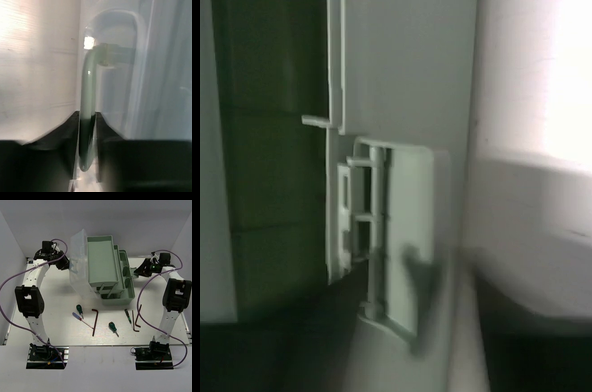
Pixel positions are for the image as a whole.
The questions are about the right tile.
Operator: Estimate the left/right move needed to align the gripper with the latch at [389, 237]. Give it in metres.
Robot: My estimate is 0.014 metres to the left.
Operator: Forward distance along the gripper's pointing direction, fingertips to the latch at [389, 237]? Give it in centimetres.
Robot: 1.0 centimetres or so.
